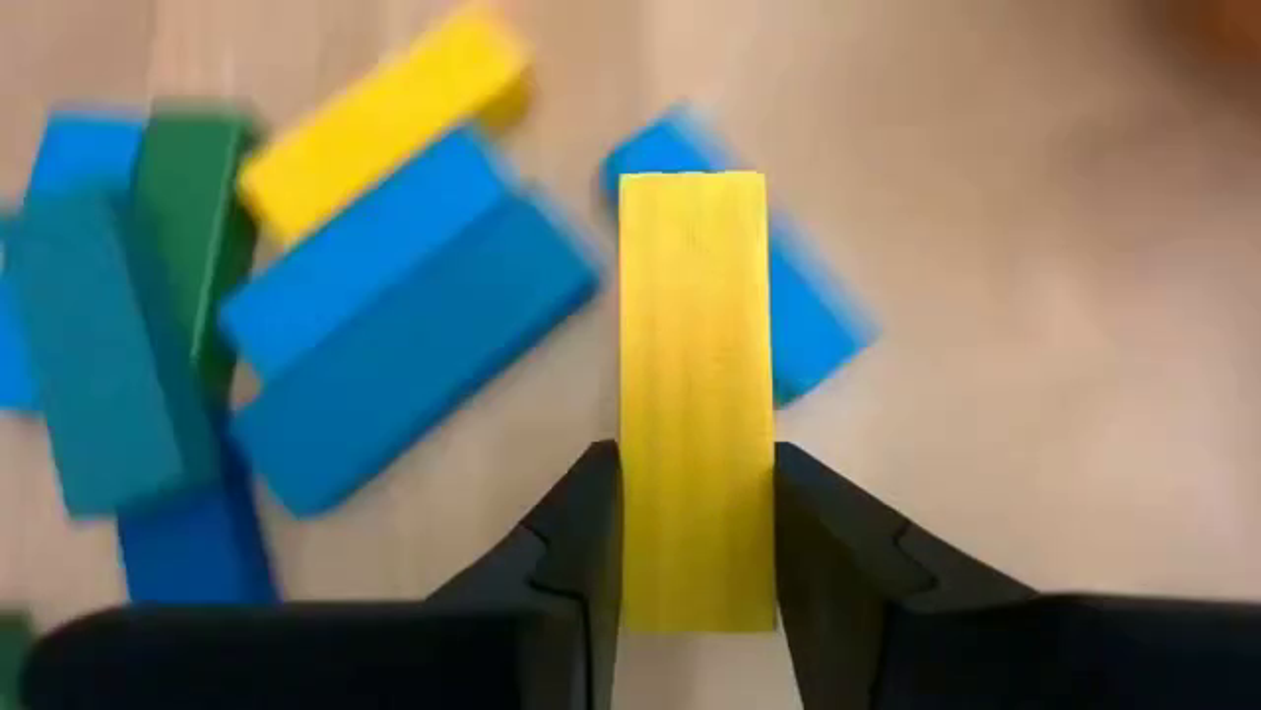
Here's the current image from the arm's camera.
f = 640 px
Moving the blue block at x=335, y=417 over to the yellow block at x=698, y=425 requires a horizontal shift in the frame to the right.
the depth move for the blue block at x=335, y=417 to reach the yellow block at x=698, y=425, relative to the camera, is closer
